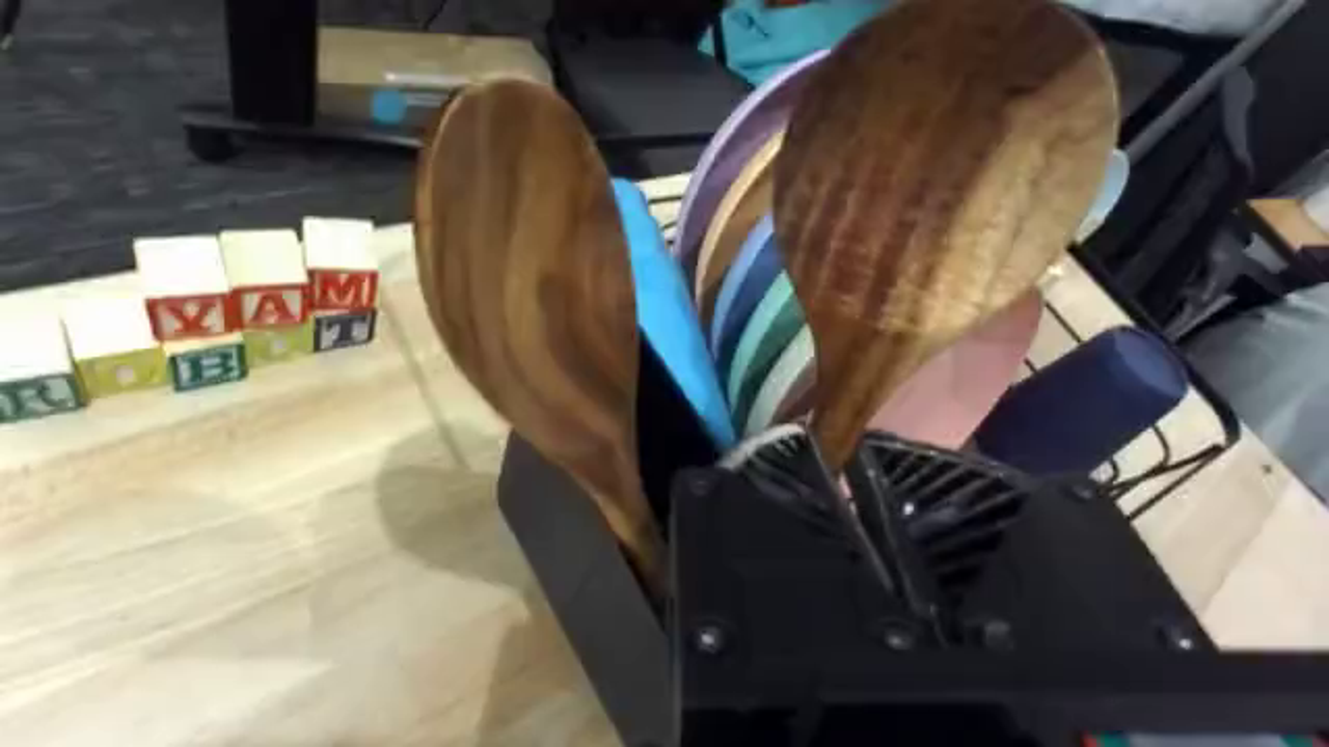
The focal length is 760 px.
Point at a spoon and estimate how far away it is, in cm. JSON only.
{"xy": [952, 131], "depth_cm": 15.8}
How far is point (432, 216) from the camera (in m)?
0.157
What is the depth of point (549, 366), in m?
0.198
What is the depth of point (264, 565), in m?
0.307
